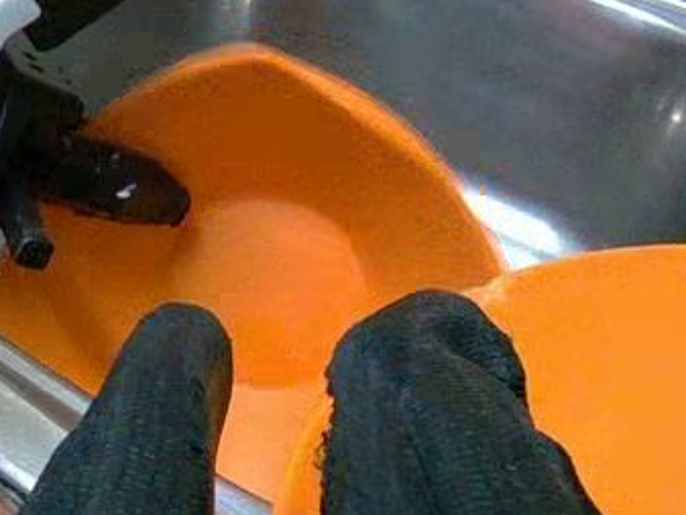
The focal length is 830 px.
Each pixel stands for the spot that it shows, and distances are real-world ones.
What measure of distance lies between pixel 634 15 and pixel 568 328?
285 mm

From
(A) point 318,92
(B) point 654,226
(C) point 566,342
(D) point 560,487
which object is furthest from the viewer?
(B) point 654,226

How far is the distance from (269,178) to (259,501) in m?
0.178

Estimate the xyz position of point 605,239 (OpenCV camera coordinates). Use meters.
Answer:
(0.145, -0.010, 0.487)

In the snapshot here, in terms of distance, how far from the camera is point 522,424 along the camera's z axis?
0.076 metres

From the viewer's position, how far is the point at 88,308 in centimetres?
33.1

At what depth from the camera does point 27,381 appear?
0.647ft

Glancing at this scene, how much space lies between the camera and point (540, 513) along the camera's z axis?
6.5 centimetres

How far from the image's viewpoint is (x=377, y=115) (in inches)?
12.56

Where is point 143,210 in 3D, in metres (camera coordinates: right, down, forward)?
(-0.079, -0.018, 0.318)

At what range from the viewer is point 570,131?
0.483 metres

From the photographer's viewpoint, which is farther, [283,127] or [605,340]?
[283,127]

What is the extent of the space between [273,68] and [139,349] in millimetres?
230

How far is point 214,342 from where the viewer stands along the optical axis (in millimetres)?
94

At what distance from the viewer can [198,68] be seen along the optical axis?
0.302 metres

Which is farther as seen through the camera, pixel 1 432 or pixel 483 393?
pixel 1 432

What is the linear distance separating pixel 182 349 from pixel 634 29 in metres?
0.417

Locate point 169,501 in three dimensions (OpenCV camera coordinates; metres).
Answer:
(-0.014, 0.020, 0.064)

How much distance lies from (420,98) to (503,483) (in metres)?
0.467

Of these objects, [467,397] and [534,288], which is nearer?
[467,397]

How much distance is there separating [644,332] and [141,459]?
0.186 metres

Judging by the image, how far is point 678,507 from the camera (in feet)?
0.644

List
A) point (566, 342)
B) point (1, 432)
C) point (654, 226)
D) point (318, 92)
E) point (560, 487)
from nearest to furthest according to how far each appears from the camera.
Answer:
point (560, 487) < point (1, 432) < point (566, 342) < point (318, 92) < point (654, 226)
